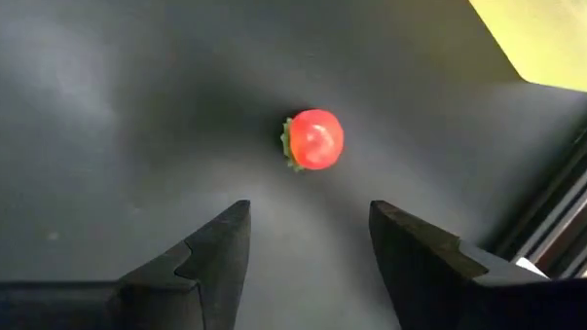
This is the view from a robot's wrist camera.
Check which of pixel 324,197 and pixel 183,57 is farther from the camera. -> pixel 324,197
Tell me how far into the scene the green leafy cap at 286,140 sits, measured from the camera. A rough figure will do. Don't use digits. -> seventeen centimetres
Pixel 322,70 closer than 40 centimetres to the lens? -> yes
